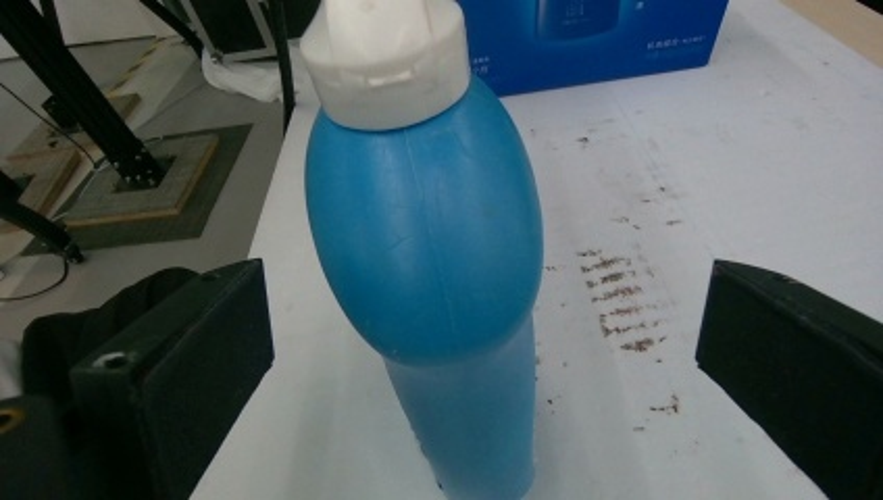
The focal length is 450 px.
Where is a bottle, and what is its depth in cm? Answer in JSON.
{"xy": [432, 273], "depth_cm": 8.3}
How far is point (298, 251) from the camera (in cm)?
31.7
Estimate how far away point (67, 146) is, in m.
1.76
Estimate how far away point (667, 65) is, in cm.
39.4
